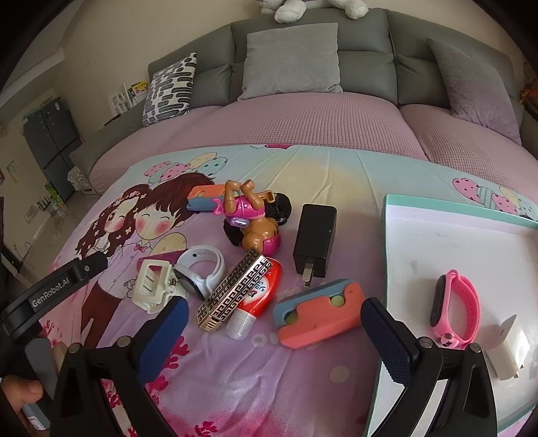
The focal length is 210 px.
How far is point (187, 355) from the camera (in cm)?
14.6
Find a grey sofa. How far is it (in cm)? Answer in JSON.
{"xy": [366, 73], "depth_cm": 56.2}
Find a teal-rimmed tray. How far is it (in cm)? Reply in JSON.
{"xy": [387, 242], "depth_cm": 14.7}
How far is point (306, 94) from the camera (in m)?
0.575
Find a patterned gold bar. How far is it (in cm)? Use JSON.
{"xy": [232, 291], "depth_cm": 15.2}
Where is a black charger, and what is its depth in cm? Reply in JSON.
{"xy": [315, 239], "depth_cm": 15.9}
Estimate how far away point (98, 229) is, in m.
0.297
